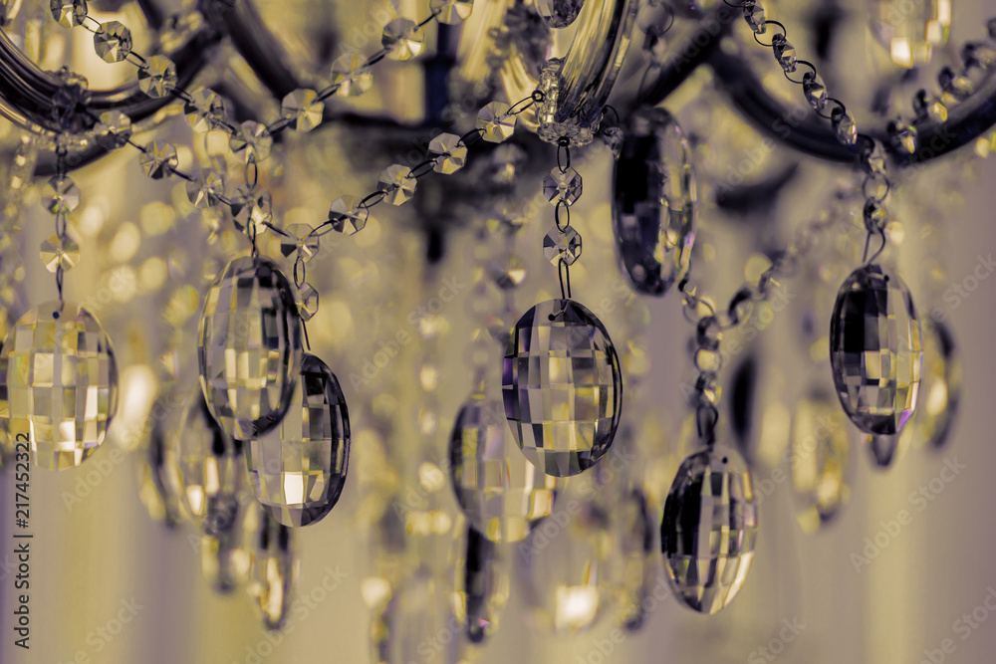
How far off is the oval faceted crystal located at (654, 202) from whoever took this picture? (in millimetres)
about 347 millimetres
distance camera the point at (804, 486)
(in millimetres)
about 450 millimetres
Depth estimate for the point at (709, 252), please. (in millimetres)
about 447 millimetres
Guess how far the point at (941, 501) is from the lens. (in millimetres)
about 459 millimetres
